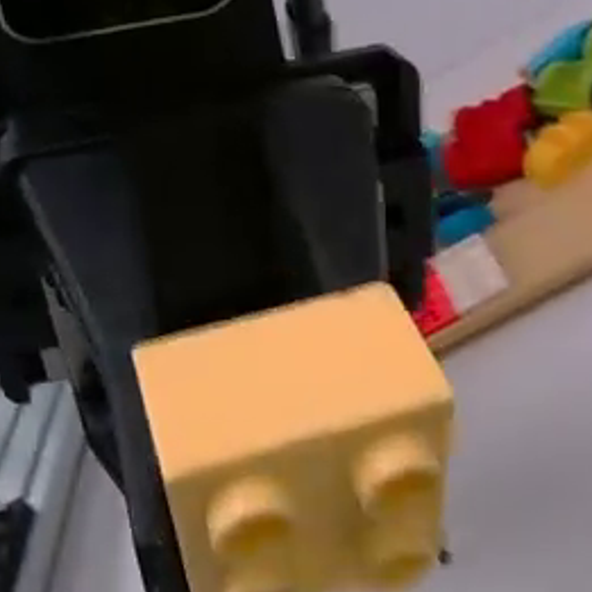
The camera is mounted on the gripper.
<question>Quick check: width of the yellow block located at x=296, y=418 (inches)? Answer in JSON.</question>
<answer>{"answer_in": 1.2}</answer>
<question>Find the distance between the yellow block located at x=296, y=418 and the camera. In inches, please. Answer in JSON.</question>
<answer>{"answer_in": 3.7}</answer>
